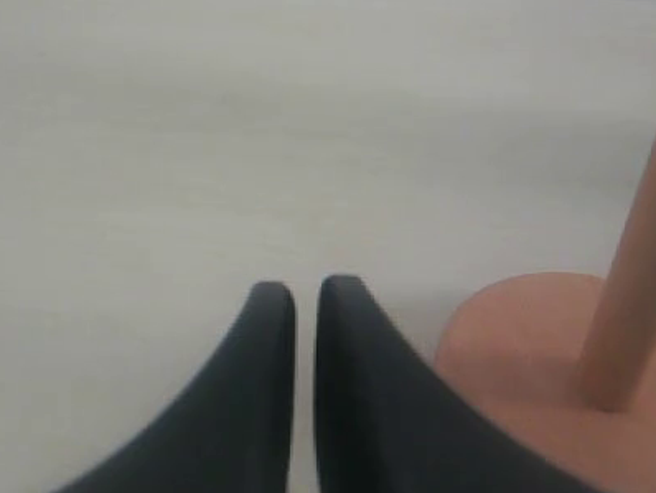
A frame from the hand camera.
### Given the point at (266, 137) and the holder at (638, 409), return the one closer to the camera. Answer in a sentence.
It's the holder at (638, 409).

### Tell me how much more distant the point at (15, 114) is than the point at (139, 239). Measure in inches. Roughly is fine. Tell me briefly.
By about 3 inches.

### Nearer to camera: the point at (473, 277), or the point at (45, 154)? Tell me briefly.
Closer: the point at (473, 277)

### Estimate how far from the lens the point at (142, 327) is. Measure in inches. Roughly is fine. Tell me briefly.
14 inches, roughly.

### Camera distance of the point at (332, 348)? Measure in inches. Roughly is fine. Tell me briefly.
Looks like 4 inches.

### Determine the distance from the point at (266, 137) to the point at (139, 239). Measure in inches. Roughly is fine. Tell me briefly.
Around 4 inches, point to point.

